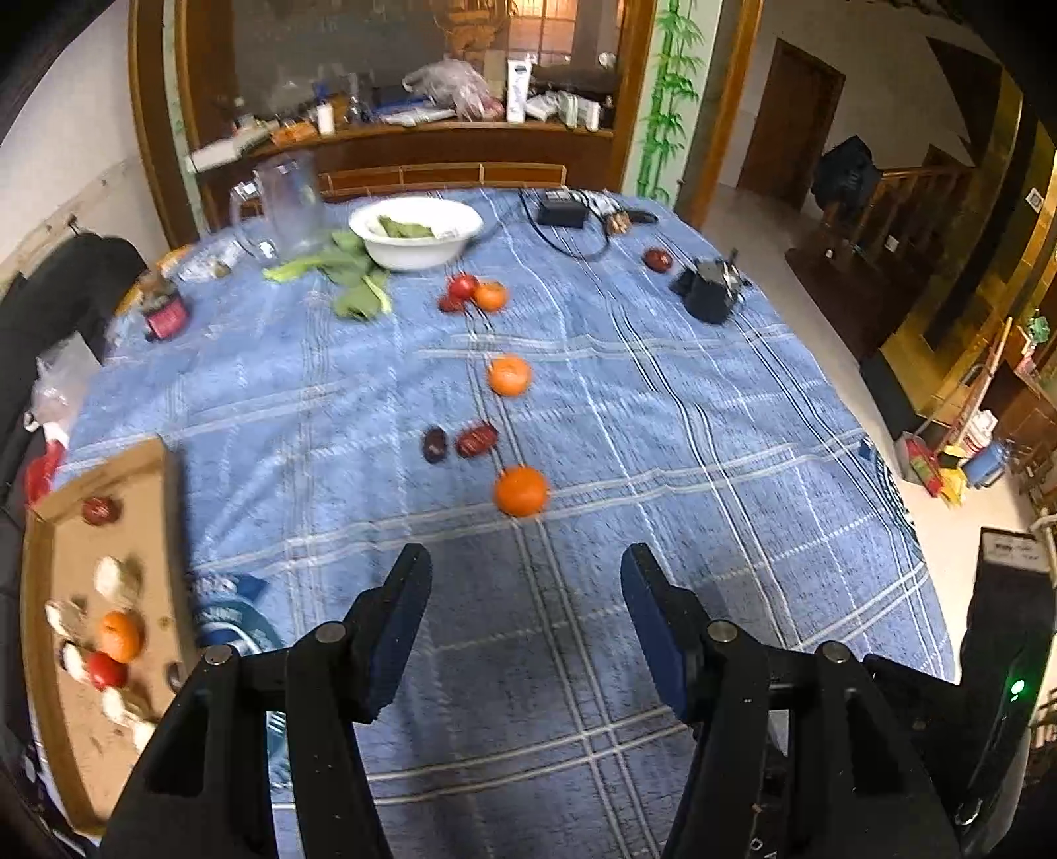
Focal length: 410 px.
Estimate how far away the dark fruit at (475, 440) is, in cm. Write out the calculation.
Real size: about 3.2 cm
Edges: (455, 449), (497, 431)
Size in pixels = sqrt((497 - 455)^2 + (449 - 431)^2) = 46 px
Depth = focal length * real size / size in pixels = 410 * 3.2 / 46 = 28.5 cm
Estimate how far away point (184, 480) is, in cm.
24.6
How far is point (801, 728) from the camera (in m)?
0.048
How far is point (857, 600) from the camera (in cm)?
22.7
